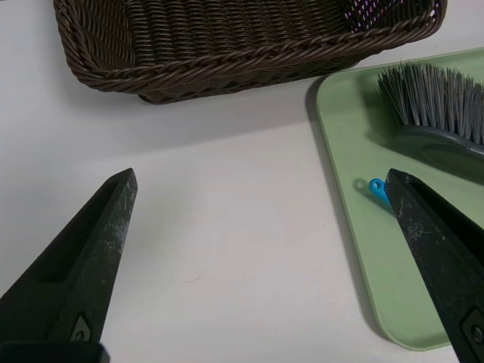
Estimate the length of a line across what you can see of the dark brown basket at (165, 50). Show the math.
Physical span ≈ 25.8 cm
Opposite edges: (65, 51), (381, 51)
Apparent span = 381 − 65 = 316 px
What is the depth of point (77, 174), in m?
0.327
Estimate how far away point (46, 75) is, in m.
0.356
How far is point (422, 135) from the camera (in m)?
0.294
